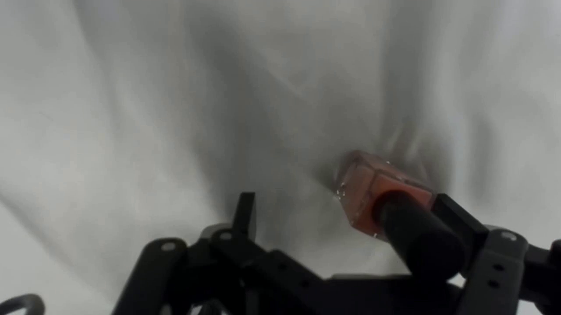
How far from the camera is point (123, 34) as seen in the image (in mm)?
153

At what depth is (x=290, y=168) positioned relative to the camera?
0.169 meters

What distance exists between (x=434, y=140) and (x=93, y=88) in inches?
6.82

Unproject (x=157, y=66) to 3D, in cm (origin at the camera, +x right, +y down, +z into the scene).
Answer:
(-6.1, -4.5, 15.6)

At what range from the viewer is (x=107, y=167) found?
171 mm

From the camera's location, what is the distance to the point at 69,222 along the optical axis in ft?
0.593

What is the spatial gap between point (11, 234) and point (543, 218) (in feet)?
0.968

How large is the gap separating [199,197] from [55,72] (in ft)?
0.307

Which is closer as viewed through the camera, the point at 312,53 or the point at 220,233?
the point at 220,233

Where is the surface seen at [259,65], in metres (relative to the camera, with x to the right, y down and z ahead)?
(-0.011, -0.045, 0.155)

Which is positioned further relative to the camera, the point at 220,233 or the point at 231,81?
the point at 231,81

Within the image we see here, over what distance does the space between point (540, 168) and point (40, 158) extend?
26.1 cm

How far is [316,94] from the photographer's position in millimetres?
158

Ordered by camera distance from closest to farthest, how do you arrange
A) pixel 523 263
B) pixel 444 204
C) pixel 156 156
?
1. pixel 523 263
2. pixel 444 204
3. pixel 156 156

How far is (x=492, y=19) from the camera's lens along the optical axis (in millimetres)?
147

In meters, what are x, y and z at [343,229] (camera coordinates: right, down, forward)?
(0.034, 0.039, 0.178)

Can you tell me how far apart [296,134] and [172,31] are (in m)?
0.077

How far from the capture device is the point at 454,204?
143mm

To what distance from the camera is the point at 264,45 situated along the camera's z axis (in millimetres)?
153

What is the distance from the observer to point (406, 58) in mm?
153

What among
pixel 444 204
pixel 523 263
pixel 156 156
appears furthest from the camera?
pixel 156 156

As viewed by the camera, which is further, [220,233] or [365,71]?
[365,71]

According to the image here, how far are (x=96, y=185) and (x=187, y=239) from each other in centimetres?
5.7
